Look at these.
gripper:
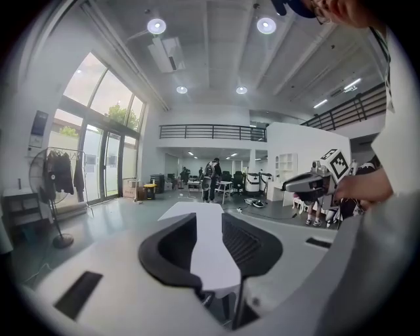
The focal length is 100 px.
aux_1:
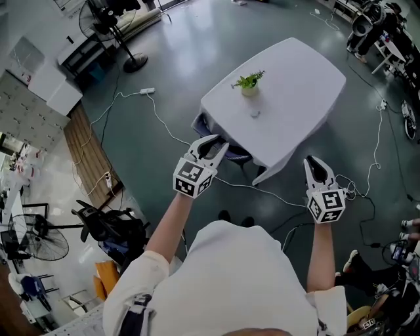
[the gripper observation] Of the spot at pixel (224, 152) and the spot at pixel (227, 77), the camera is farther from the spot at pixel (224, 152).
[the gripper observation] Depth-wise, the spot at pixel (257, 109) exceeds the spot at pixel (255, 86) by 1.2 m.
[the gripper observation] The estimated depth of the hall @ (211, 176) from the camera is 3.4 m.
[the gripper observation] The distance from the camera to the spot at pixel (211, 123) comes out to 5.5 m.
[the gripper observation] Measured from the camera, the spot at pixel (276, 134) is 4.3 m away.
